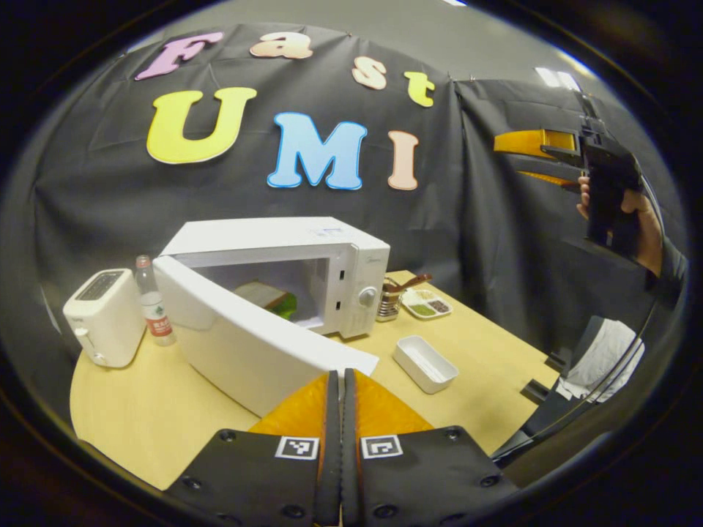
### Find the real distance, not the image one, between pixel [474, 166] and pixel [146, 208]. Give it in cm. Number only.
132.9

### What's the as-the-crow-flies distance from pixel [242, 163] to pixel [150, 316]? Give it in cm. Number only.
55.0

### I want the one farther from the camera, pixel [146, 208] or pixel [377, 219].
pixel [377, 219]

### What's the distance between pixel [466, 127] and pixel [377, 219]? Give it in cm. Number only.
79.7

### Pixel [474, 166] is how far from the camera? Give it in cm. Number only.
93.9

